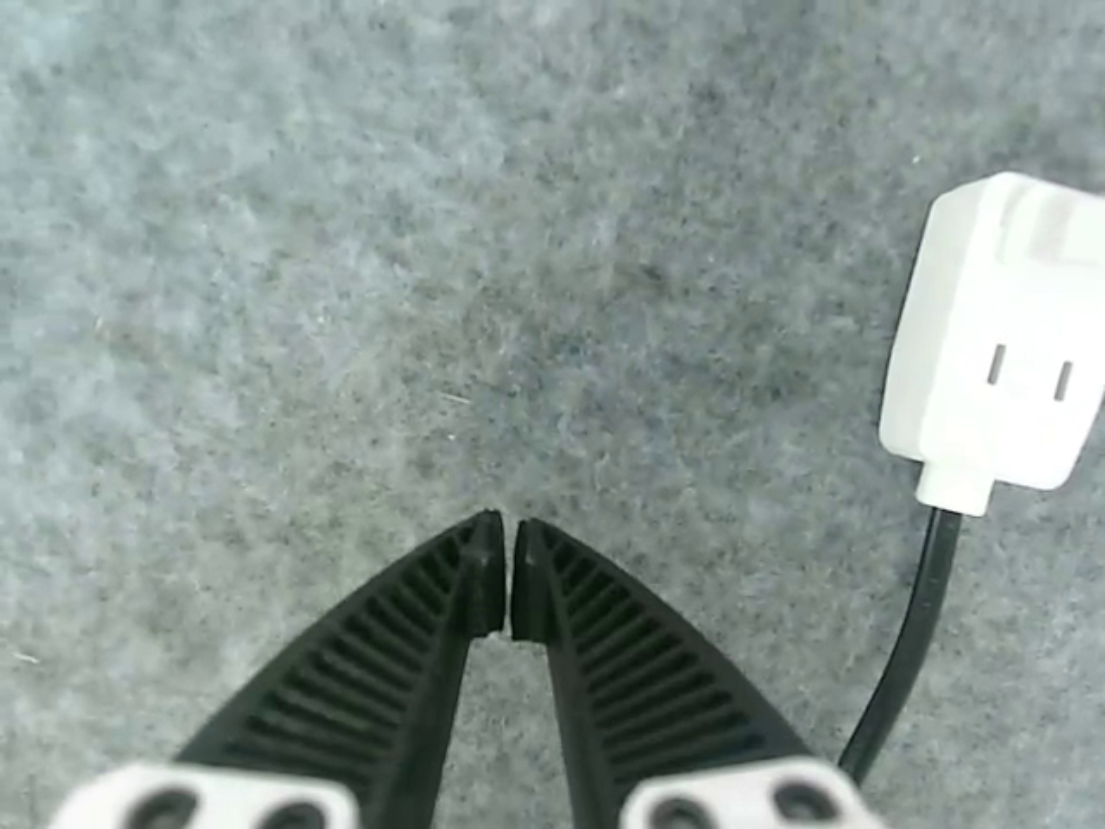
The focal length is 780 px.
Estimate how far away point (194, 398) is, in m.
0.14
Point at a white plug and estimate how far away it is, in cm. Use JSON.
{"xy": [995, 380], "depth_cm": 13.0}
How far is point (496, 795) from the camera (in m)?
0.15
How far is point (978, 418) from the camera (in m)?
0.13
